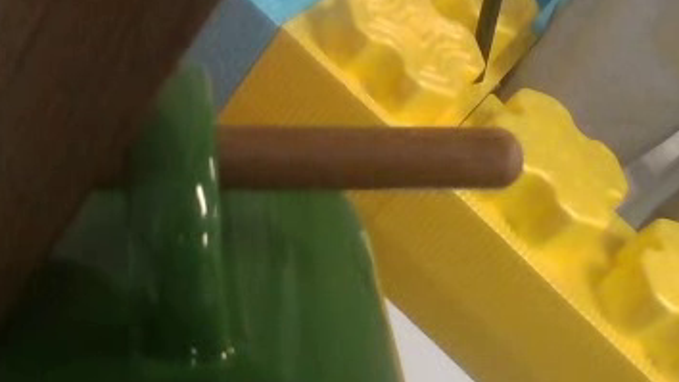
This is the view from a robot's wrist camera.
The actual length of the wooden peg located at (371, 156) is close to 4.4 centimetres.
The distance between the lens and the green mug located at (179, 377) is 16.0 centimetres.
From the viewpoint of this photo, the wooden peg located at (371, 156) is 16.7 centimetres away.
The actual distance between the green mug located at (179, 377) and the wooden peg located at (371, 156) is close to 4.2 centimetres.
